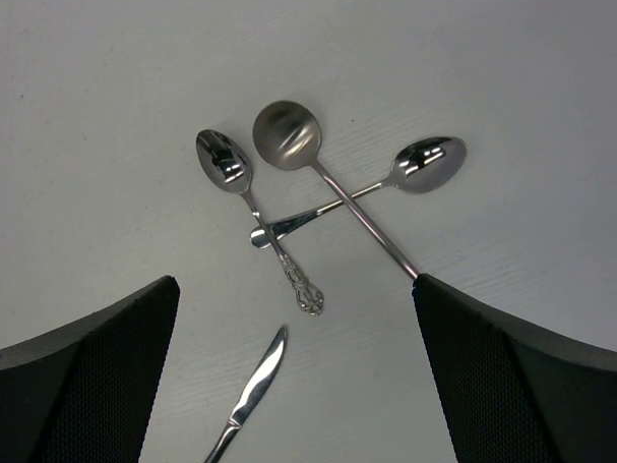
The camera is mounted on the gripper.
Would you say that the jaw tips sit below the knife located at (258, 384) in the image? No
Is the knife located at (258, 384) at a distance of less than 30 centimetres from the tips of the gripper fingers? Yes
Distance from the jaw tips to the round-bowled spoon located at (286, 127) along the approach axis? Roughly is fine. ~6 inches
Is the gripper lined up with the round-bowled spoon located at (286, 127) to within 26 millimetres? No
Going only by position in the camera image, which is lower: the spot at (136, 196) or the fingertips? The fingertips
